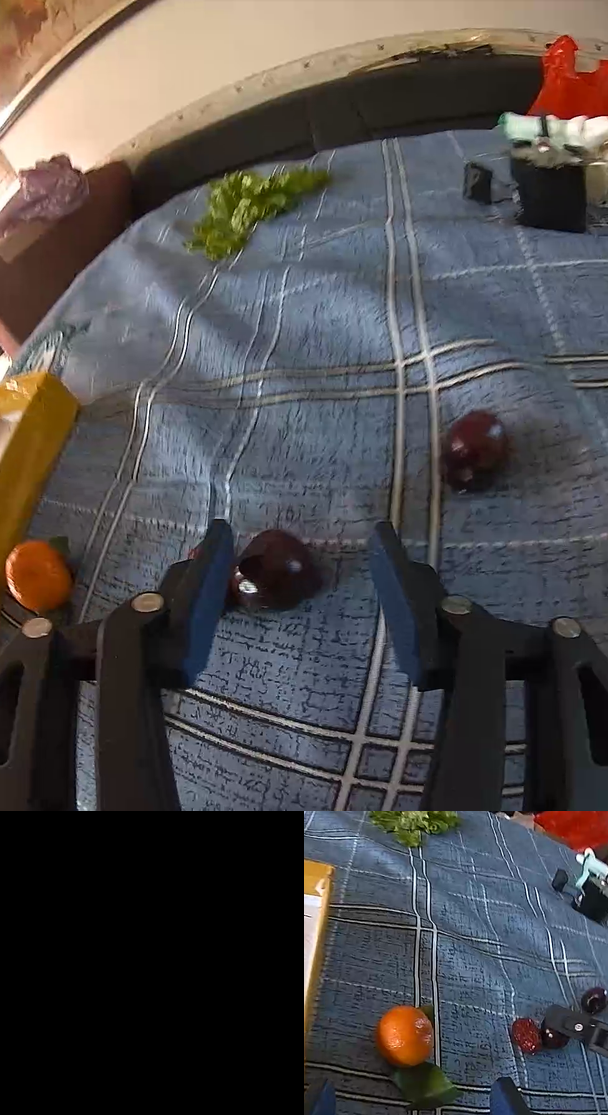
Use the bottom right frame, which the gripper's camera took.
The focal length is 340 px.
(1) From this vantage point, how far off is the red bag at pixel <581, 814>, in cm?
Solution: 98.3 centimeters or so.
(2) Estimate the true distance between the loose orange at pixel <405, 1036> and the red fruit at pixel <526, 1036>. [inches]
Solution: Around 4.1 inches, point to point.
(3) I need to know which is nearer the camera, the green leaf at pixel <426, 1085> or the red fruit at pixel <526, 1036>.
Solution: The green leaf, I think.
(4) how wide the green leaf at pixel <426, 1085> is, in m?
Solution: About 0.028 meters across.
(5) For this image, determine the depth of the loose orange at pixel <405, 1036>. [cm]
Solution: It's about 19.0 centimeters away.
